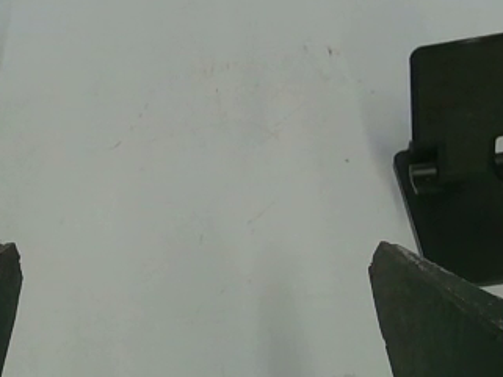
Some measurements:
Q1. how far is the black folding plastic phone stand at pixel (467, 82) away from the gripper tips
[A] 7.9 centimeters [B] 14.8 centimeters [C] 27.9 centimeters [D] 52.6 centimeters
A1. [C] 27.9 centimeters

